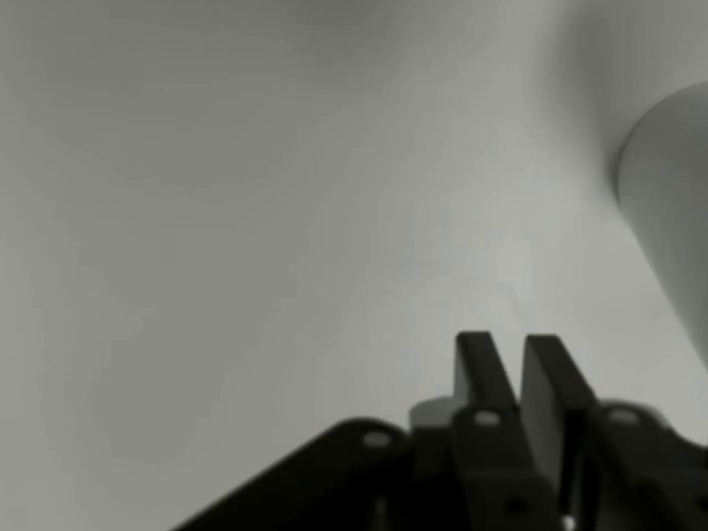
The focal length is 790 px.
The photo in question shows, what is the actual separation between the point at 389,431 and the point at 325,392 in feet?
0.804

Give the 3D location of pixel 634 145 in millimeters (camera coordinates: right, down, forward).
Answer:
(107, -46, 299)

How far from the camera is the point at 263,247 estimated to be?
0.331 meters

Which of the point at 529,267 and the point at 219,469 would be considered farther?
the point at 219,469

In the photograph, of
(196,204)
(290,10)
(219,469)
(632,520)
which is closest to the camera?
(632,520)

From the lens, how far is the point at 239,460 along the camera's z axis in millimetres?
383

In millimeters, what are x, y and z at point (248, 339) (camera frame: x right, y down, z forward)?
(-47, 33, 351)

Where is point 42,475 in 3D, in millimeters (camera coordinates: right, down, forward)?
(-154, 104, 389)

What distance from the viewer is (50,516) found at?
40.1cm

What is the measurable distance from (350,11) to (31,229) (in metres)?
0.158

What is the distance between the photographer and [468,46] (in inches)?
11.53

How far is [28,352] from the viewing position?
14.04 inches

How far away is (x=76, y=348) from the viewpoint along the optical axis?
1.165ft

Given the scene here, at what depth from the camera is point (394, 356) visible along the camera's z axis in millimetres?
354

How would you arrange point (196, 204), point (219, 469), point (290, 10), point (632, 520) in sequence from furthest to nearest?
point (219, 469), point (196, 204), point (290, 10), point (632, 520)

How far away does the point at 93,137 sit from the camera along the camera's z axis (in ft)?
1.020

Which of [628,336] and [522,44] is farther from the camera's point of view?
[628,336]

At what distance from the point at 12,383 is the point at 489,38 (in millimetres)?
259

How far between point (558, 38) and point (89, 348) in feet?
0.778

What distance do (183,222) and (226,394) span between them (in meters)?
0.087

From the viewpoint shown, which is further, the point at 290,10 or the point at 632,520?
the point at 290,10

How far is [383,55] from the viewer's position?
295 mm

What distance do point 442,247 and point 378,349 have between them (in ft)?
0.188
